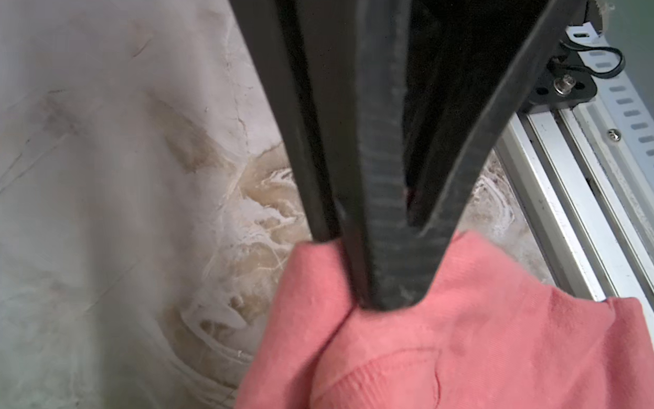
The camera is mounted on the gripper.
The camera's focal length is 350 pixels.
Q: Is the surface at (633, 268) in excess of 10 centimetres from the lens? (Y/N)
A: Y
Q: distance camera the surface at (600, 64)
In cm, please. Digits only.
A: 29.8
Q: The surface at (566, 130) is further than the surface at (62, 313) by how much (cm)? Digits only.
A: 12.1
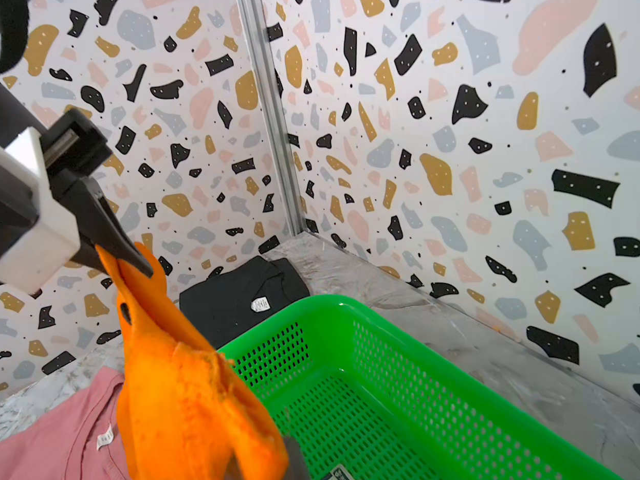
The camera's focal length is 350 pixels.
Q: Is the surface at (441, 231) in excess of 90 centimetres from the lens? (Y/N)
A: N
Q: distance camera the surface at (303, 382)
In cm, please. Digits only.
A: 45.4
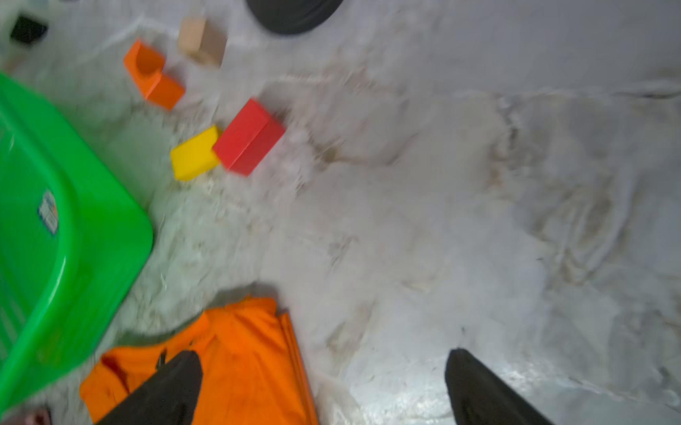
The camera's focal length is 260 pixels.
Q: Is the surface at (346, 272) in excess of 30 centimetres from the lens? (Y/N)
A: N
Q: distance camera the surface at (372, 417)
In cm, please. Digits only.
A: 20.4
